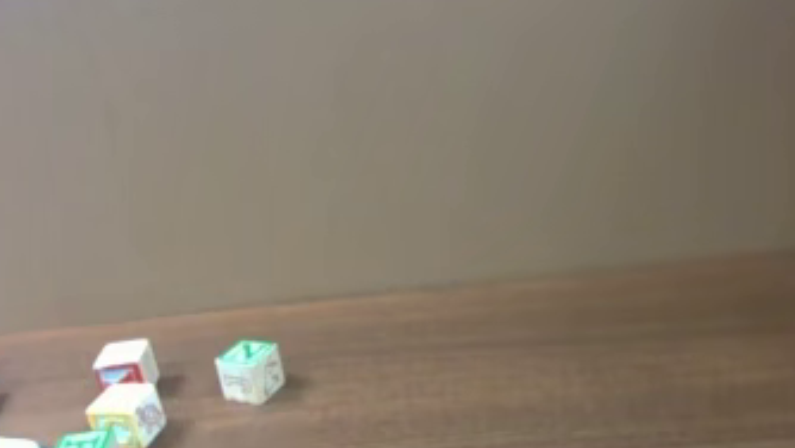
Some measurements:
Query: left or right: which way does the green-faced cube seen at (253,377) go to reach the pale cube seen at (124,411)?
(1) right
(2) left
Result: 2
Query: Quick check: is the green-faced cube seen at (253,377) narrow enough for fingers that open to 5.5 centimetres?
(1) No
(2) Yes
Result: 2
